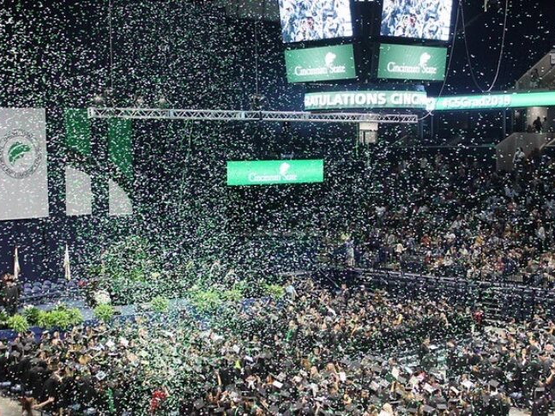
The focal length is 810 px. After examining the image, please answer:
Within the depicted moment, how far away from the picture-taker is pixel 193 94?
91.8 ft

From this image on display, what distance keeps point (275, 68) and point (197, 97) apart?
4.31 metres

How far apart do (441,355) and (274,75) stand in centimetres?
1529

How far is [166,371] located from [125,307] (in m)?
7.45

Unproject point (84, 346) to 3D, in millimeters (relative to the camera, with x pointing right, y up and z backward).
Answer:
(-3906, -2812, -16301)

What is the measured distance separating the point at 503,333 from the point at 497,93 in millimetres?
11679

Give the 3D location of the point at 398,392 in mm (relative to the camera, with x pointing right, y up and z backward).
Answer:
(2030, -3096, -13603)

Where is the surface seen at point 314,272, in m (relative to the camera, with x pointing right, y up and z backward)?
(1.22, -2.12, -26.69)

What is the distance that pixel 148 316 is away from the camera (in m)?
21.0

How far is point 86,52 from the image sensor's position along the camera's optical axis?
83.8 ft

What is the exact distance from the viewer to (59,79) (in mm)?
25070

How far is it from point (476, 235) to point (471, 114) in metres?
8.99

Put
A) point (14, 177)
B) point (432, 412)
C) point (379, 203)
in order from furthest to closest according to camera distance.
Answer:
point (379, 203), point (14, 177), point (432, 412)

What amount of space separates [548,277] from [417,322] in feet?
15.5

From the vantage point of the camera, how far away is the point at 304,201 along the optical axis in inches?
1213

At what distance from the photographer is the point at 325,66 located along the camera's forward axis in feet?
78.7

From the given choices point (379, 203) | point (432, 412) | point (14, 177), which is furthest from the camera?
point (379, 203)

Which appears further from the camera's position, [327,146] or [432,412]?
[327,146]

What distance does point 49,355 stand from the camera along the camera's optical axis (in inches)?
617

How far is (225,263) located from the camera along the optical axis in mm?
27210

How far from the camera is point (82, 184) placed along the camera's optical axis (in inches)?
1020

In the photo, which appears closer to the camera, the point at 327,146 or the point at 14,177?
the point at 14,177
